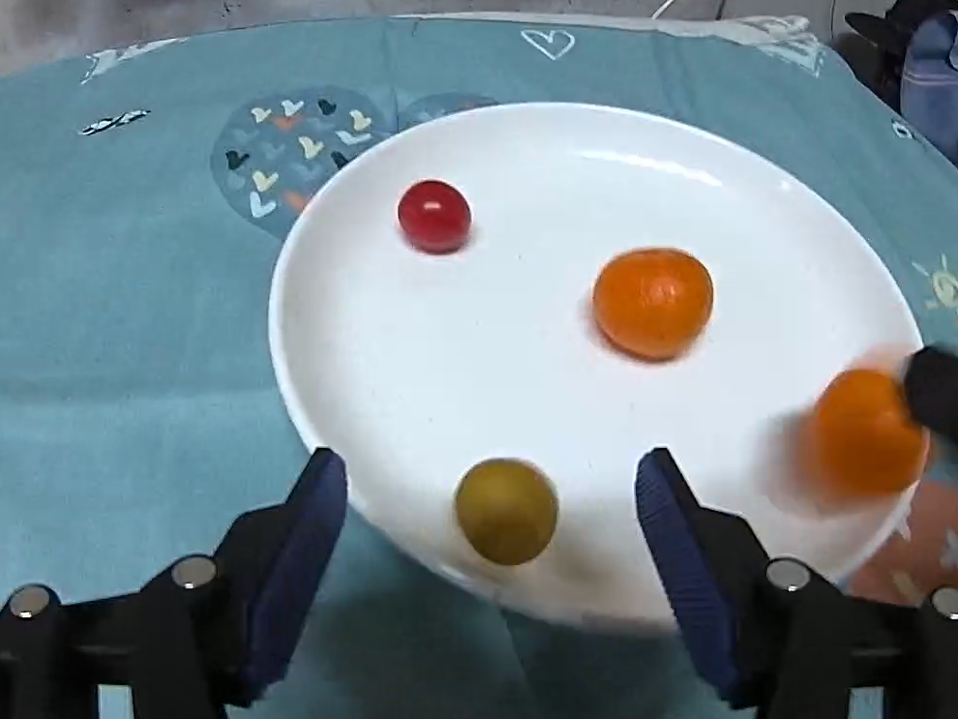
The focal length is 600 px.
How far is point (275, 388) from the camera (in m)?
0.203
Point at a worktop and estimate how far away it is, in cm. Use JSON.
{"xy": [4, 368], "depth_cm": 19.0}
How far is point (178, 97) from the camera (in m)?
0.337
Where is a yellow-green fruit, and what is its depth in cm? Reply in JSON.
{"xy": [506, 512], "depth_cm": 14.6}
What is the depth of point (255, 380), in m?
0.204
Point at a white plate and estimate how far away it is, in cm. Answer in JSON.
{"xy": [334, 388], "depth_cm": 18.4}
